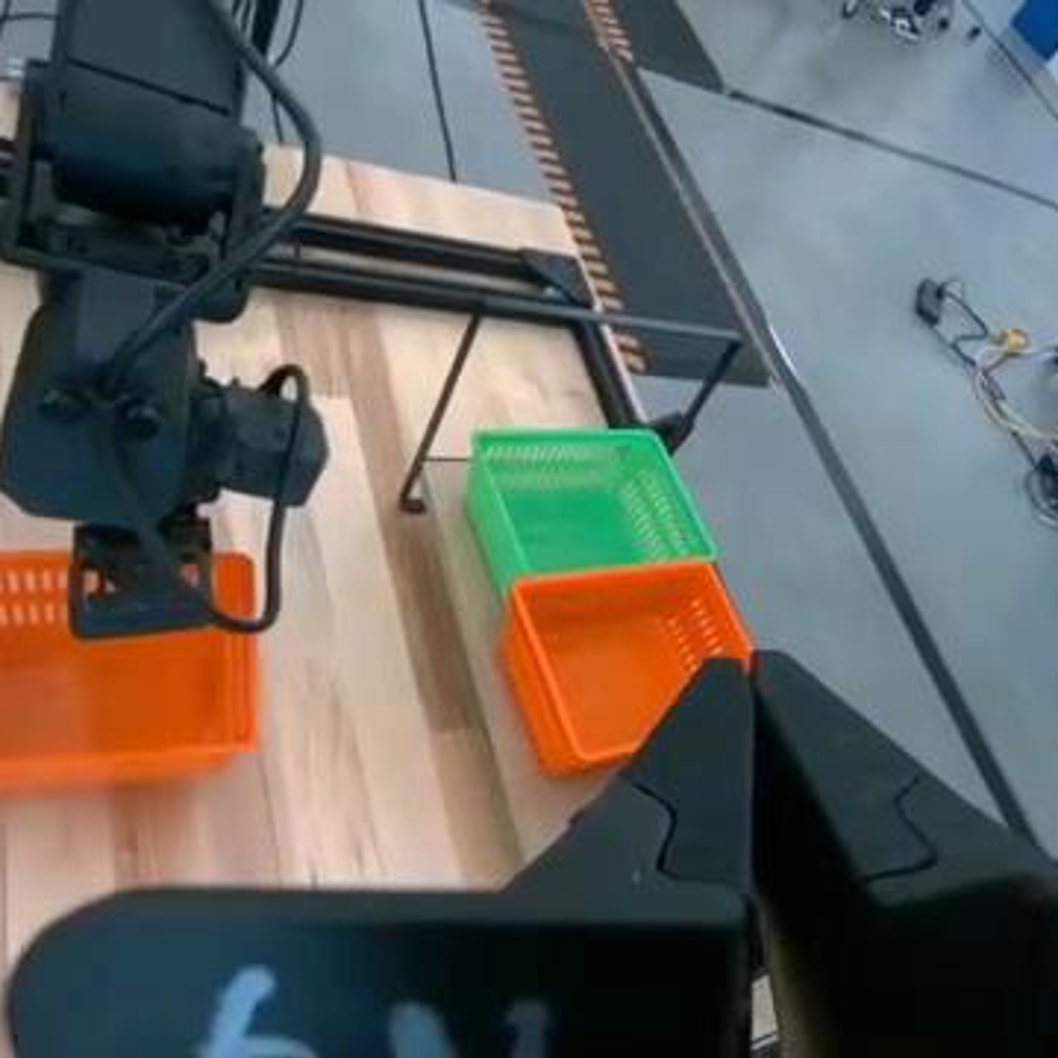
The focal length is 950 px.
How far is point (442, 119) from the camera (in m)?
2.65
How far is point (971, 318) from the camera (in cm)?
363.5
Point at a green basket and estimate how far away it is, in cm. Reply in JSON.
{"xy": [577, 489], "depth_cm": 70.1}
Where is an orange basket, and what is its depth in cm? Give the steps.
Pixel: (27, 709)
Opposite edges: (64, 553), (64, 789)
Span in pixels = 789 - 553 = 236 px
Real span: about 11.5 cm
Distance = focal length * real span / span in pixels = 950 * 11.5 / 236 = 46.3 cm
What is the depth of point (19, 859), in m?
0.45
